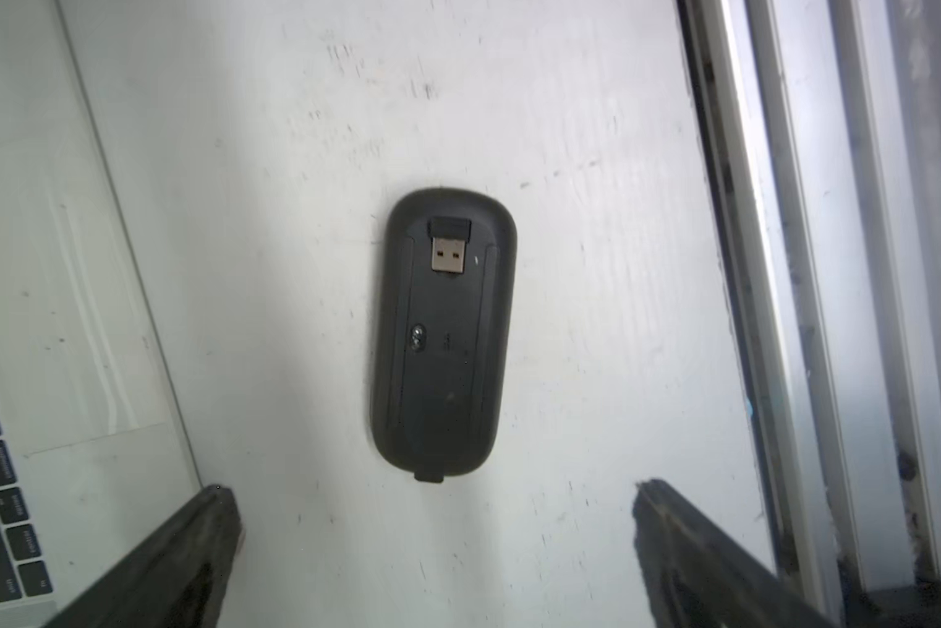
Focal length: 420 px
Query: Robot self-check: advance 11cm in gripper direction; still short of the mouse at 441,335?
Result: nope
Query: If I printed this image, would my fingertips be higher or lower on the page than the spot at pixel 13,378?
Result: lower
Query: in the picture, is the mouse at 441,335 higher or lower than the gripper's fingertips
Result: higher
